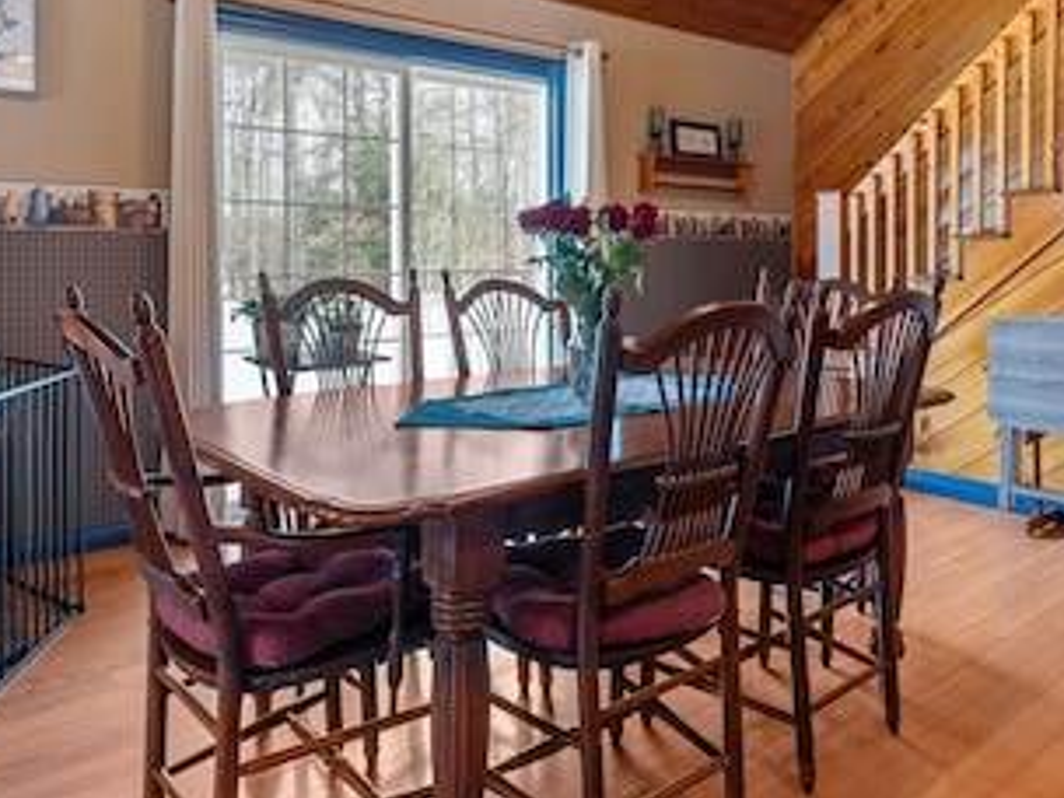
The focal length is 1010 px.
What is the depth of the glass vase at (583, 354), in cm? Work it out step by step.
Opposite edges: (585, 316), (577, 400)
Real span ≈ 21.0 cm
Span in pixels = √((585 − 577)² + (400 − 316)²) = 84 px
Distance from the camera = focal length × real span / span in pixels = 1010 × 21.0 / 84 = 252.5 cm
